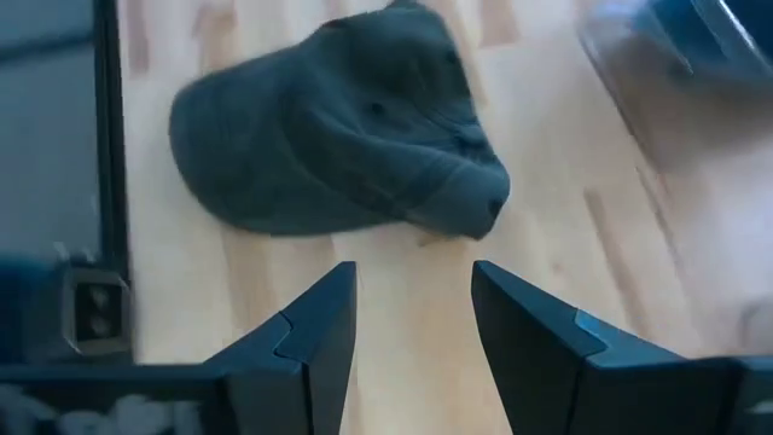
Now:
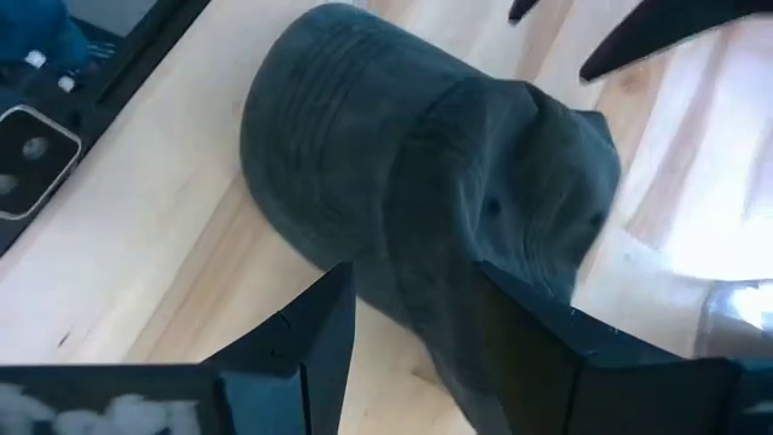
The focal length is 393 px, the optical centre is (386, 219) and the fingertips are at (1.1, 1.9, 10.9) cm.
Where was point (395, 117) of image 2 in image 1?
[265, 115]
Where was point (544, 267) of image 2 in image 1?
[444, 114]
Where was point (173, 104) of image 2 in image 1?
[151, 219]
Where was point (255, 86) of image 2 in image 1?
[180, 167]
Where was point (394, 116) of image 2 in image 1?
[263, 115]
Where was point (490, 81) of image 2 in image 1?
[298, 45]
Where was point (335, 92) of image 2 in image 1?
[219, 129]
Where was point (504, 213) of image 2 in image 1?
[387, 106]
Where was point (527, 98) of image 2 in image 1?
[328, 32]
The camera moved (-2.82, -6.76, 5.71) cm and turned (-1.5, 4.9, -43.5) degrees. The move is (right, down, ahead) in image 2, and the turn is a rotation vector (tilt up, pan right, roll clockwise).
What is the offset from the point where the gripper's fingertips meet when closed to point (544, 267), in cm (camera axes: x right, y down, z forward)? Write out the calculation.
Same point in image 1: (444, 114)
Lens distortion: small
With the camera's turn undone = (444, 114) rotated by (1.5, -4.9, 43.5) degrees = (473, 162)
Shift in y = 162 - 267 = -105 px
Pixels from centre = 162 - 219 = -57 px
Depth = (focal length * move down - pixels from centre * move ahead) / shift = (393 * (-6.76) - (-57) * 5.71) / (-105) = (-2656.68 - (-325.47)) / (-105) = -2331.21 / (-105) = 22.2 cm
Right of the camera = (x - centre x) * depth / focal length = (544 - 386) * 22.2 / 393 = 8.9 cm
Down from the camera = (y - centre y) * depth / focal length = (267 - 219) * 22.2 / 393 = 2.7 cm
From the fingertips = (right, down, depth) - fingertips = (8.9, 2.7, 22.2) - (1.1, 1.9, 10.9) = (7.8, 0.8, 11.3) cm
Would closing now pinch that exact spot? no
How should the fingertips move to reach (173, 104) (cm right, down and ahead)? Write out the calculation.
Same point in image 1: (151, 219)
Lens distortion: small
With the camera's turn undone = (151, 219) rotated by (1.5, -4.9, 43.5) degrees = (178, 25)
Shift in y = 25 - 104 = -79 px
Pixels from centre = 25 - 219 = -194 px
Depth = (focal length * move down - pixels from centre * move ahead) / shift = (393 * (-6.76) - (-194) * 5.71) / (-79) = (-2656.68 - (-1107.74)) / (-79) = -1548.94 / (-79) = 19.6 cm
Right of the camera = (x - centre x) * depth / focal length = (173 - 386) * 19.6 / 393 = -10.6 cm
Down from the camera = (y - centre y) * depth / focal length = (104 - 219) * 19.6 / 393 = -5.7 cm
From the fingertips = (right, down, depth) - fingertips = (-10.6, -5.7, 19.6) - (1.1, 1.9, 10.9) = (-11.7, -7.6, 8.7) cm
Would closing now pinch that exact spot? no
